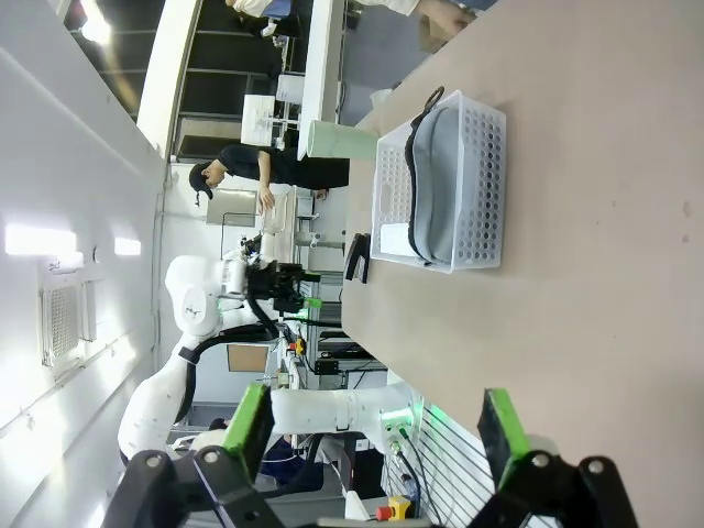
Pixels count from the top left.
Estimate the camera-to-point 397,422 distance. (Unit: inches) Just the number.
36.8
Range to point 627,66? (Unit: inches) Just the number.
10.0
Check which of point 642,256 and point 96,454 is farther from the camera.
point 96,454
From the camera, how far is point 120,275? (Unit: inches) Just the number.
150.5
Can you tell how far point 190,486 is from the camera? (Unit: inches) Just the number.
3.5
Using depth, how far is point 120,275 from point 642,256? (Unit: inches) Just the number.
177.8
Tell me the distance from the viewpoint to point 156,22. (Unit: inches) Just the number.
183.1
